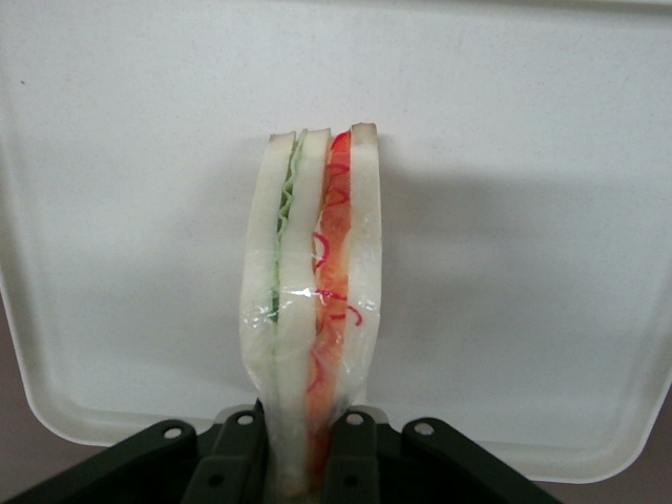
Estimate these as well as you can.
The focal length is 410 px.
Depth ordering question: the surface at (212, 274) in front of the surface at (319, 97) relative to the camera?
a. No
b. Yes
=> a. No
For this image, is the surface at (579, 457) less than 20 centimeters away from the camera?
a. Yes
b. No
=> b. No
Say the depth of the surface at (487, 228).
a. 15.1 centimeters
b. 21.4 centimeters
c. 42.9 centimeters
d. 30.3 centimeters
=> b. 21.4 centimeters
Give the depth of the surface at (518, 106) relative to the camera.
a. 40.4 centimeters
b. 4.4 centimeters
c. 9.2 centimeters
d. 19.3 centimeters
=> d. 19.3 centimeters
Say how far the surface at (319, 97) is from the surface at (212, 274).
a. 22.4 centimeters
b. 11.1 centimeters
=> b. 11.1 centimeters
